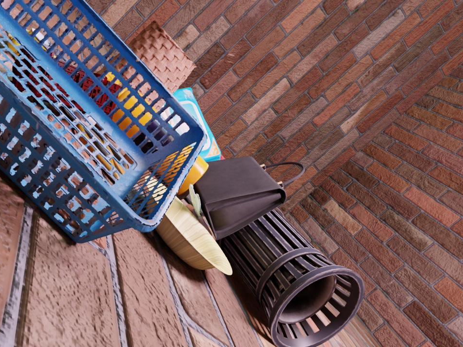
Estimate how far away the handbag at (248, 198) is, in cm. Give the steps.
Edges: (202, 211), (302, 164)
Physical size parallel to the image plane: about 19.9 cm
Apparent size = sqrt((302 - 202)^2 + (211 - 164)^2) = 110 px
Focal length: about 440 px
Depth = focal length * physical size / apparent size = 440 * 19.9 / 110 = 79.6 cm
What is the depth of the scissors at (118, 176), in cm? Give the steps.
Edges: (96, 122), (96, 238)
Physical size parallel to the image plane: about 16.6 cm
Apparent size = 238 - 122 = 116 px
Depth = focal length * physical size / apparent size = 440 * 16.6 / 116 = 63.0 cm
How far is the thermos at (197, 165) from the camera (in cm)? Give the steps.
Edges: (105, 76), (203, 174)
Physical size parallel to the image plane: about 23.9 cm
Apparent size = sqrt((203 - 105)^2 + (174 - 76)^2) = 139 px
Depth = focal length * physical size / apparent size = 440 * 23.9 / 139 = 75.7 cm
